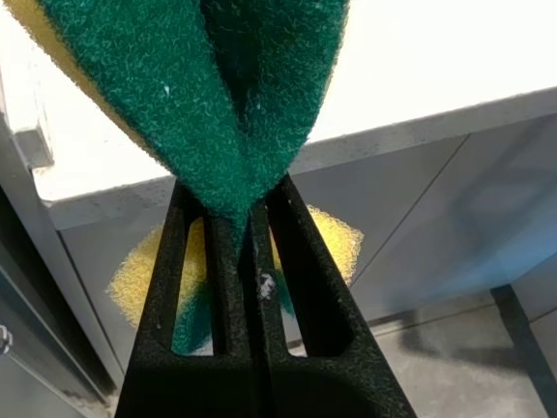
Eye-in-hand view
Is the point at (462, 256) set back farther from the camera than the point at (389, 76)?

Yes

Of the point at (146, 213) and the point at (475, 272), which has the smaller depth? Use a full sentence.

Of the point at (146, 213) and the point at (475, 272), the camera is closer to the point at (146, 213).

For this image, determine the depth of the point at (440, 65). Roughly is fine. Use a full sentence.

The depth of the point at (440, 65) is 415 mm.

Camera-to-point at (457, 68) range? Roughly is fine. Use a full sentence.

Along the camera's viewing axis, the point at (457, 68) is 416 mm out.

